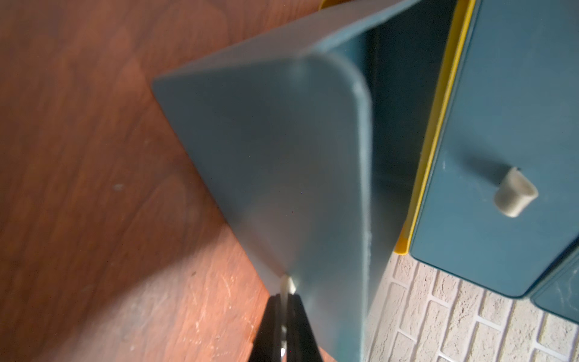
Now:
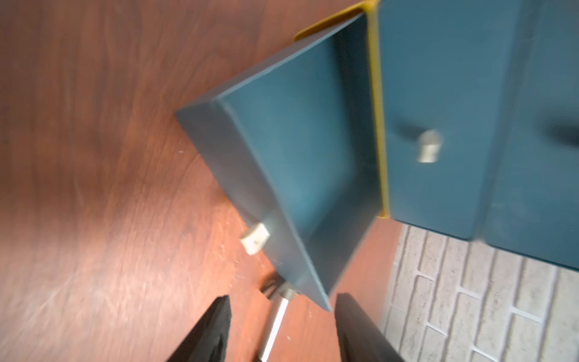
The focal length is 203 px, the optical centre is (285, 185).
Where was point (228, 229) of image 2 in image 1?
[206, 297]
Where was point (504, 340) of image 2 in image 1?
[466, 346]
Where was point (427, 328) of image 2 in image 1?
[398, 334]
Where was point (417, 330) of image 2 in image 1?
[388, 336]
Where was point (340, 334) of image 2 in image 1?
on the gripper
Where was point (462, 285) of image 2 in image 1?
[433, 293]
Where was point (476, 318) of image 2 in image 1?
[444, 325]
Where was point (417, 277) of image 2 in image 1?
[391, 284]
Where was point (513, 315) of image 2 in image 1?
[477, 323]
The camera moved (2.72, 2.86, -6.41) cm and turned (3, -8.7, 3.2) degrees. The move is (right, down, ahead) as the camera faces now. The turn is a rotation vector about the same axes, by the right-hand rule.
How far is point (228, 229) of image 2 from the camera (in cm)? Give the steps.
Match in image 1: (206, 297)
Lens distortion: small, but non-square pixels can throw off triangulation
Depth ≈ 17.5 cm
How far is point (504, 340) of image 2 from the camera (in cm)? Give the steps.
Match in image 1: (466, 346)
Lens distortion: small, but non-square pixels can throw off triangulation
Depth ≈ 45.2 cm
